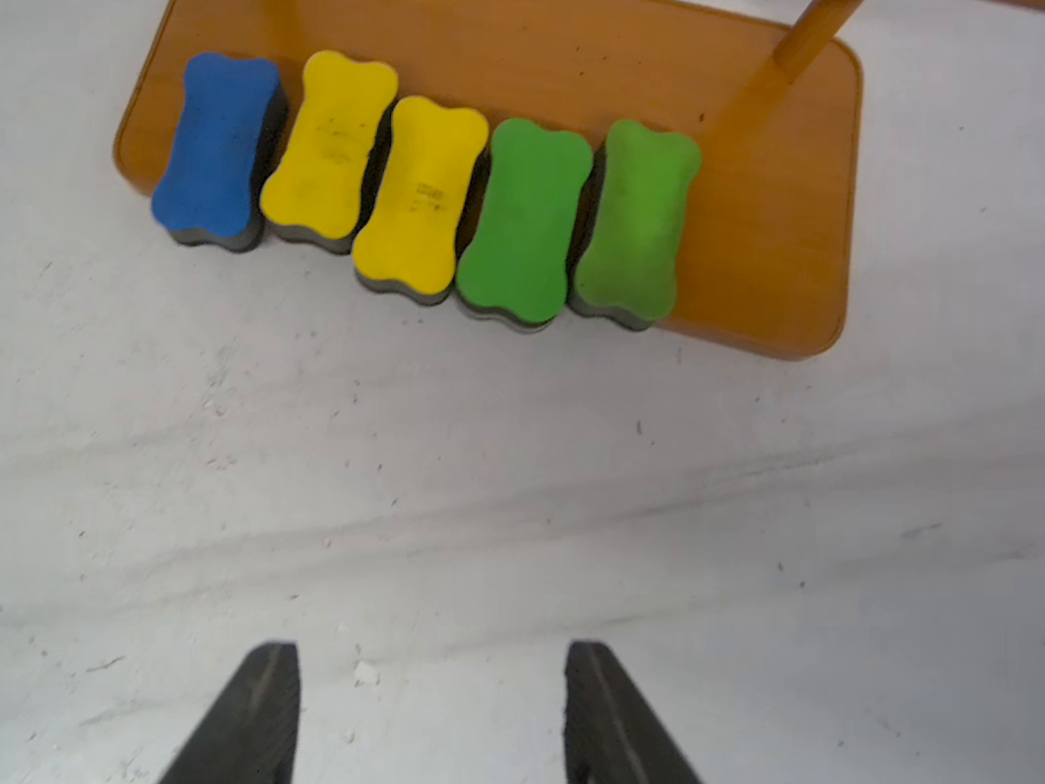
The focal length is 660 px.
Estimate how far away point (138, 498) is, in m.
0.241
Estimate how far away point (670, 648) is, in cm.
23.0
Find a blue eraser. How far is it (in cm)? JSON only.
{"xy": [235, 104], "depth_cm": 25.2}
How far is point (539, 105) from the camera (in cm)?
27.8
